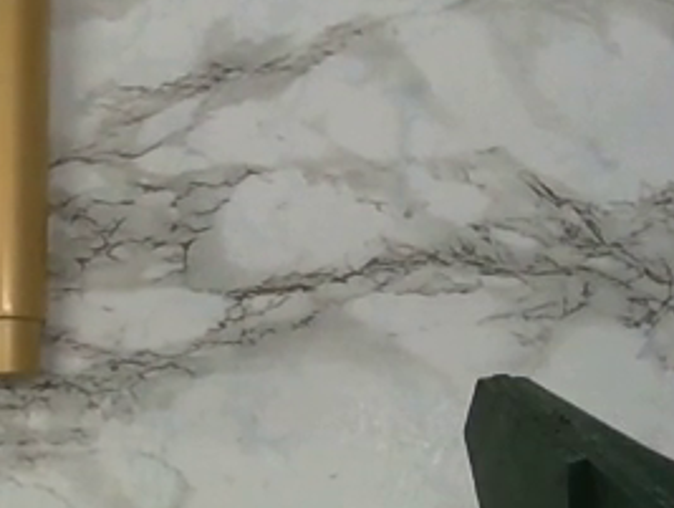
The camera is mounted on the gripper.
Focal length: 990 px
the spot at pixel column 521, row 486-the spot at pixel column 443, row 299 closer to camera: The spot at pixel column 521, row 486
the spot at pixel column 392, row 461 observed depth: 0.37 metres
range to the spot at pixel column 576, row 61: 0.42 metres
measured depth of the spot at pixel column 137, row 463: 0.37 metres
measured depth of the spot at pixel column 387, row 370: 0.38 metres
